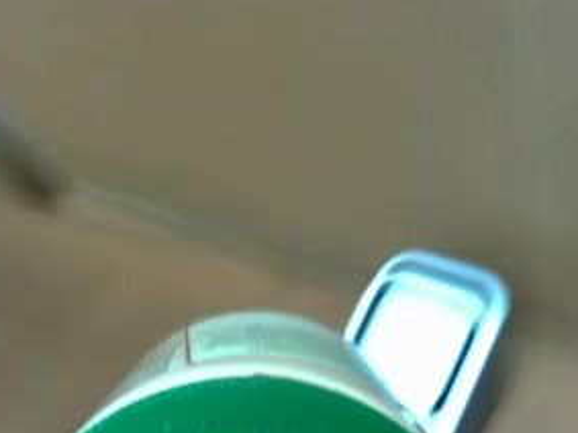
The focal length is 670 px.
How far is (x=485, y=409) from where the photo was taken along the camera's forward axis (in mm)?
418

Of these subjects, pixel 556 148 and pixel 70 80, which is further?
pixel 70 80

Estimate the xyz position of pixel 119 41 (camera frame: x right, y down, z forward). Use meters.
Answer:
(-0.127, -0.130, 0.501)

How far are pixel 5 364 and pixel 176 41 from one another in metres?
0.366

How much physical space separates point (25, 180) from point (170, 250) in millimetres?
302

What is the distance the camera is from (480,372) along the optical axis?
1.235 feet

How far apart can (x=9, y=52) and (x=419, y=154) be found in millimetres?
411

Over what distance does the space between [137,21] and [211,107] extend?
0.259 feet

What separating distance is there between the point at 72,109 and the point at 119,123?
0.212 feet

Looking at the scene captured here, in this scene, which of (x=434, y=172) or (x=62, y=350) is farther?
(x=62, y=350)

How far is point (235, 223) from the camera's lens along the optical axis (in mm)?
616

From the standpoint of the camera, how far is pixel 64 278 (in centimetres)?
68.9

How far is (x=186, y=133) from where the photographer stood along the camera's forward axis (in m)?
0.548

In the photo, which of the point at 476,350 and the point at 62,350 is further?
the point at 62,350

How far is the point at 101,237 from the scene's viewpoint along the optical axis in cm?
71.7

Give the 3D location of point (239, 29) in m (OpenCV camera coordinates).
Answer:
(-0.031, -0.115, 0.417)

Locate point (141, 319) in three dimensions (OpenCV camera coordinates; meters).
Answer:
(-0.137, 0.096, 0.606)

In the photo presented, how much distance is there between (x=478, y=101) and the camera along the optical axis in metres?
0.358

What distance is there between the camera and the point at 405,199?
45.4cm

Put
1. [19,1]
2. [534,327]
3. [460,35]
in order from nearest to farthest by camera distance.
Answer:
1. [460,35]
2. [534,327]
3. [19,1]

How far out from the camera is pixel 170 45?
47.1cm

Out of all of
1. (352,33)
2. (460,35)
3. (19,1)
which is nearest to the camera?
(460,35)

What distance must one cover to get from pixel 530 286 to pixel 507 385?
0.068 metres
